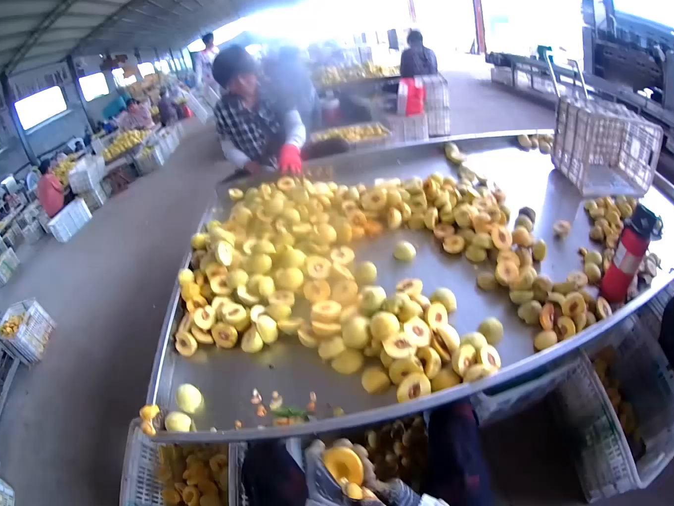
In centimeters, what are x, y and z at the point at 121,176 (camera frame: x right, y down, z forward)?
(-275.4, -100.9, 311.9)

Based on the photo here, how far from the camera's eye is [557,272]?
0.979m

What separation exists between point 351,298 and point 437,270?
25.2 centimetres

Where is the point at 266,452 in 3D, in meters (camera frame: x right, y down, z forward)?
(-0.124, 0.362, 0.458)

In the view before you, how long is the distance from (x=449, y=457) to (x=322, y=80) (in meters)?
3.501

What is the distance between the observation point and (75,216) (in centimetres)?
244.4

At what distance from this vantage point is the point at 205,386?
61.4cm

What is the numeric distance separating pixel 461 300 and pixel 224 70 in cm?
124.7

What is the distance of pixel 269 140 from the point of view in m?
1.548

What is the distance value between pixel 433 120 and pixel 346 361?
242.3 centimetres

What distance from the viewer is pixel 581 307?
0.509 metres

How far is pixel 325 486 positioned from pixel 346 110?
342.9 centimetres

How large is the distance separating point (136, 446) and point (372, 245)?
0.920 metres

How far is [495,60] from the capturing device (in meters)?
4.372

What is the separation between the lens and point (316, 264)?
0.783 m

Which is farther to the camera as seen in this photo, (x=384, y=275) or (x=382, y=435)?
(x=384, y=275)

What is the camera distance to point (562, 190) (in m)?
1.108

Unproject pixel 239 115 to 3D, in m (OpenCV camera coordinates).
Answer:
(-0.476, -0.687, 1.352)

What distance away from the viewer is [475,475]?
0.387 metres
